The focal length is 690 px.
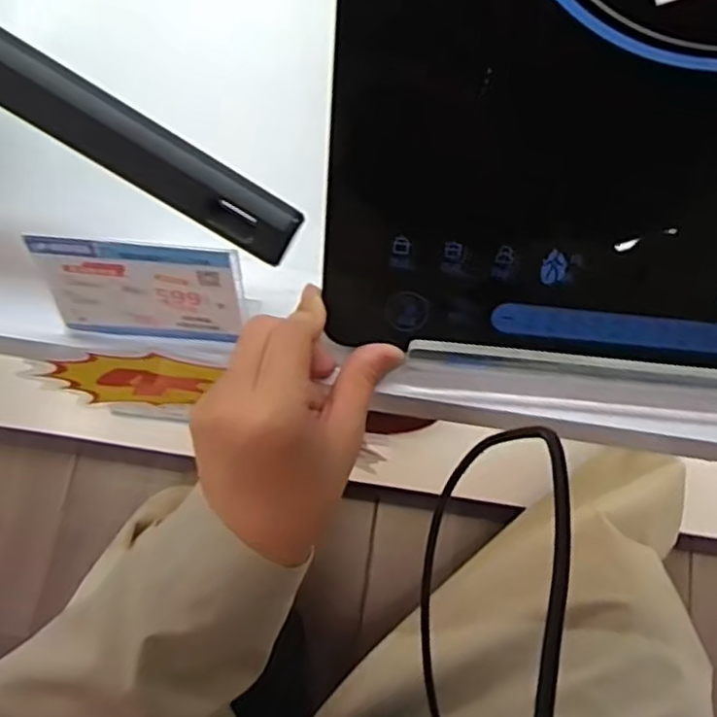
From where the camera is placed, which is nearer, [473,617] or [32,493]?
[473,617]

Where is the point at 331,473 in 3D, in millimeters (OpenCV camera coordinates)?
(-12, 53, 321)

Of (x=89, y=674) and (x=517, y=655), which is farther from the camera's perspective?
(x=517, y=655)

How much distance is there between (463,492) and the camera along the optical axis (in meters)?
0.730

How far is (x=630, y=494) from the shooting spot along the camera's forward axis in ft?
2.095

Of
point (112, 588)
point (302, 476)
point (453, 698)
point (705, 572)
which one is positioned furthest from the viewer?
point (705, 572)

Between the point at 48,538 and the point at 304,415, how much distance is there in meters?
0.686

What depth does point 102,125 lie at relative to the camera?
28.8 centimetres

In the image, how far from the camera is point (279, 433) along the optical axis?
291mm

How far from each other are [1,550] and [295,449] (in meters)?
0.704

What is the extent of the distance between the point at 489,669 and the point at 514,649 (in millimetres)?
23

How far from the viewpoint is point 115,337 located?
35.9 cm

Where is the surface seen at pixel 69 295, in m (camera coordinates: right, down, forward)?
(-0.143, -0.031, 0.342)

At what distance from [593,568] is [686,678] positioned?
0.303ft

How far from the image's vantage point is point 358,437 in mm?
335

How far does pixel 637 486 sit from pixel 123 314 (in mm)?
504

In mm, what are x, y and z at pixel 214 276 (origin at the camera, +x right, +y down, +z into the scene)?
(-67, -38, 323)

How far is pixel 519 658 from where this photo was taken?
499mm

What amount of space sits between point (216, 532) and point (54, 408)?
0.659 meters

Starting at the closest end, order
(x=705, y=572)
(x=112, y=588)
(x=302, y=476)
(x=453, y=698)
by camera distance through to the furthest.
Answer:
1. (x=302, y=476)
2. (x=112, y=588)
3. (x=453, y=698)
4. (x=705, y=572)

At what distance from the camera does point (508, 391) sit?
37.1cm

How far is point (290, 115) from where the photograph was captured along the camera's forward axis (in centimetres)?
58.8

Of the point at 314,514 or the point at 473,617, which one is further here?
the point at 473,617
